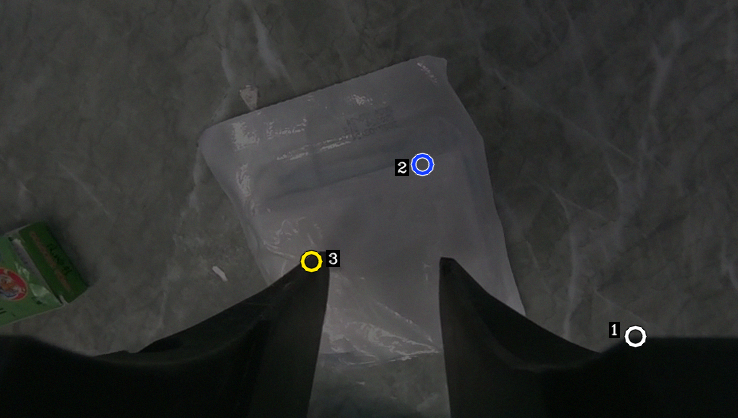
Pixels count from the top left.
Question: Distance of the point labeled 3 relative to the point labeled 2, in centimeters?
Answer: 5.4 cm

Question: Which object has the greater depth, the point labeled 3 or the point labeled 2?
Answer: The point labeled 2

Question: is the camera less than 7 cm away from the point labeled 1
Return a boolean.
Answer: False

